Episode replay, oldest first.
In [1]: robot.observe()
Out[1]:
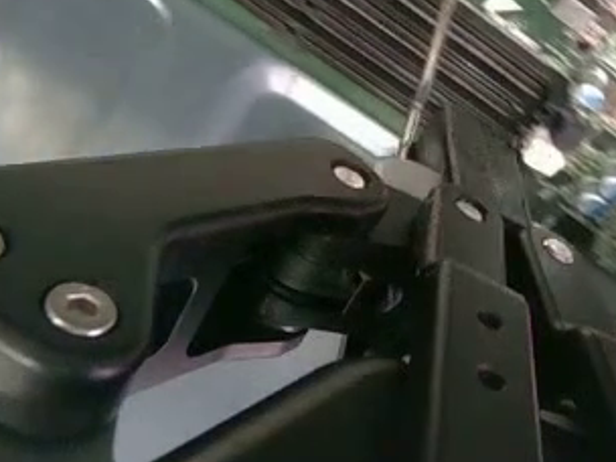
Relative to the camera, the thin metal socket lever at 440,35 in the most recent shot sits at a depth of 20.4cm.
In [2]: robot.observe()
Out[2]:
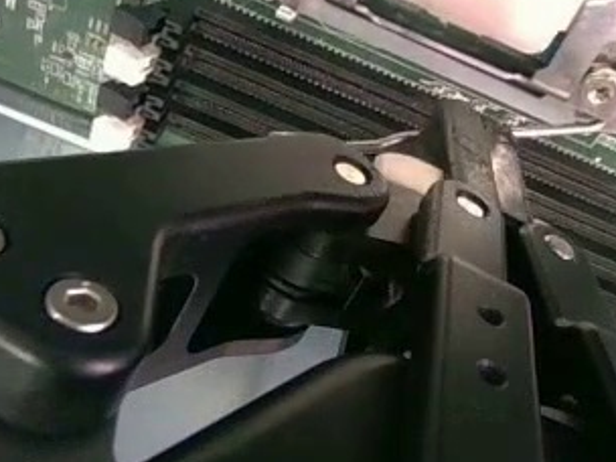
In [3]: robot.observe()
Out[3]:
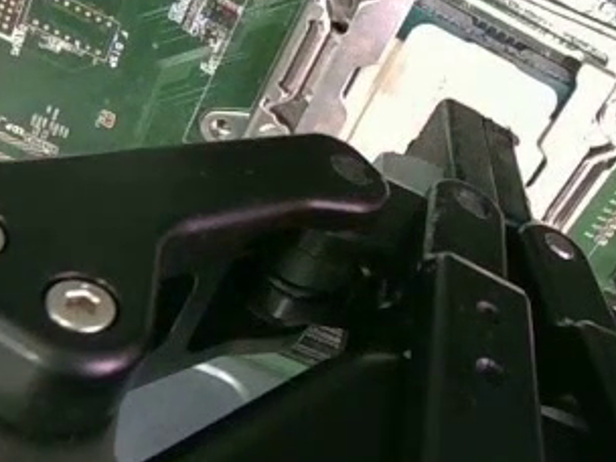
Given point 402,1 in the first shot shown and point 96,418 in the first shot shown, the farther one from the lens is point 402,1 in the first shot shown.
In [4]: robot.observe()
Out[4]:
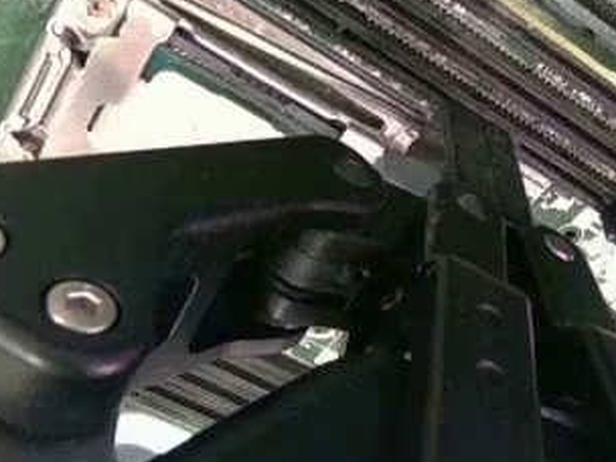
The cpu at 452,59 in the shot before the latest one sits 17.8cm from the camera.
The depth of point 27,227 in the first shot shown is 7.9cm.
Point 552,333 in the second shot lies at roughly 10.2cm from the camera.
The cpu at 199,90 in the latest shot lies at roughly 16.6cm from the camera.
